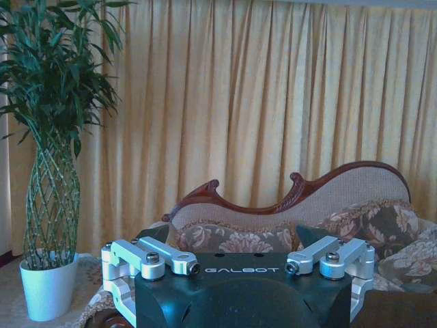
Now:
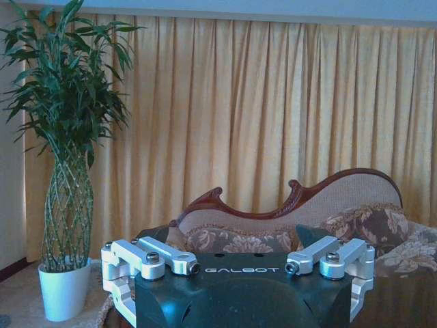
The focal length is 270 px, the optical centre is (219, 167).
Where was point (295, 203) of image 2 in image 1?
[297, 198]
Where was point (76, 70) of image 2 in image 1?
[57, 48]
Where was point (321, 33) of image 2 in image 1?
[328, 15]
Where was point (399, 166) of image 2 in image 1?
[407, 159]
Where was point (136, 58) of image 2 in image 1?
[128, 38]
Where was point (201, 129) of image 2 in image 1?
[198, 117]
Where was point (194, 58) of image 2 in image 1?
[190, 40]
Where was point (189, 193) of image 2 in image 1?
[184, 186]
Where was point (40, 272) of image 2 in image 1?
[22, 269]
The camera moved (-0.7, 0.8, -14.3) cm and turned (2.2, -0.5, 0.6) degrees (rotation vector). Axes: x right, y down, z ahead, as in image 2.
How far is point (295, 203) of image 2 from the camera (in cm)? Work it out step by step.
Same point in image 1: (297, 198)
Lens distortion: small
Corrected for the turn = (297, 198) rotated by (-2.2, 0.5, -0.6) degrees = (300, 208)
Parallax in x = 300 − 295 = 5 px, too small to triangulate
Depth ≈ 199.2 cm
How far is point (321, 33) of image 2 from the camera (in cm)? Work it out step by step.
Same point in image 1: (328, 15)
Lens distortion: small
Corrected for the turn = (328, 15) rotated by (-2.2, 0.5, -0.6) degrees = (327, 27)
Parallax in x = 327 − 321 = 6 px, too small to triangulate
Depth ≈ 245.5 cm
